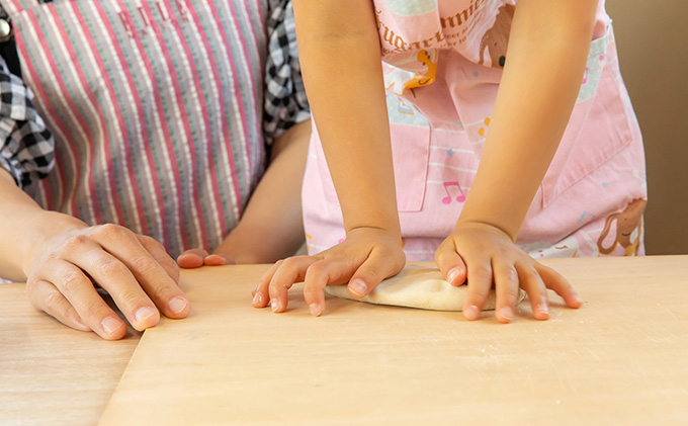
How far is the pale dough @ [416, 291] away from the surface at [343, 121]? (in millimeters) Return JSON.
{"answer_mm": 191}
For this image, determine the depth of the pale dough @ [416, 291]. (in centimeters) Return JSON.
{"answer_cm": 78.9}
